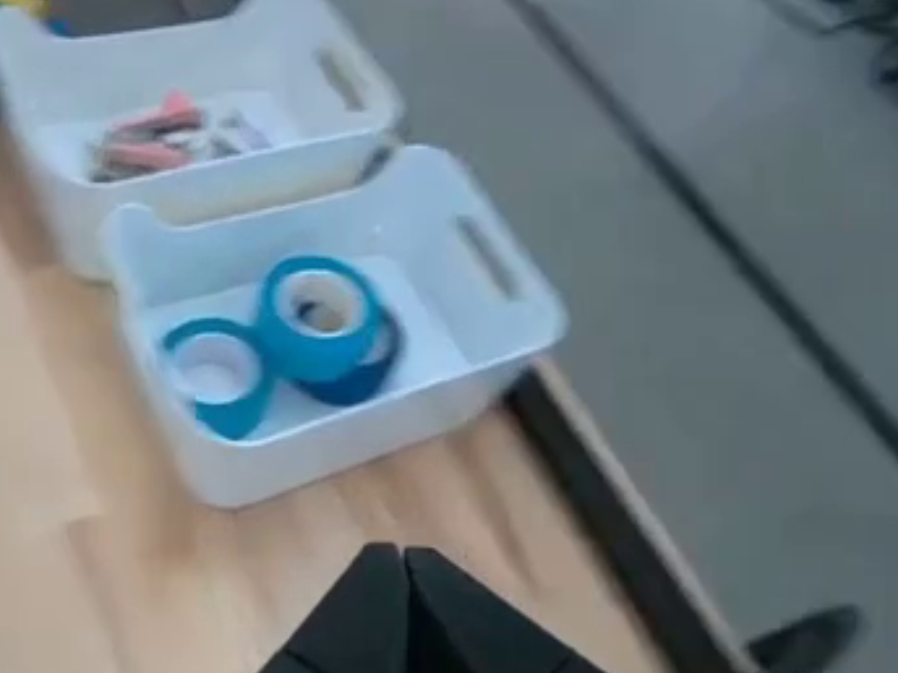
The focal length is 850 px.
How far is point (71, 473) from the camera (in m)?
0.408
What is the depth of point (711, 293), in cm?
182.0
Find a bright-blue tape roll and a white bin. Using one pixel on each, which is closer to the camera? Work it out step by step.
Bright-blue tape roll: pixel (317, 343), depth ≈ 40.9 cm
White bin: pixel (416, 230), depth ≈ 48.4 cm
Comparison: 40.9 < 48.4
Closer: bright-blue tape roll
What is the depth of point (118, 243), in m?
0.386
